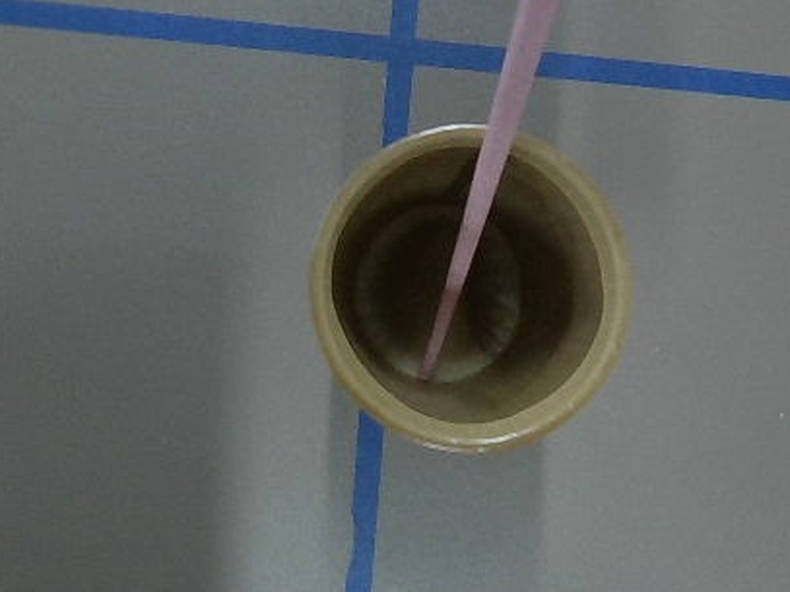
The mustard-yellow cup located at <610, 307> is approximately 8.0 cm in width.
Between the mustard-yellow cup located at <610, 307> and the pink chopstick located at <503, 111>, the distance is 5.9 cm.
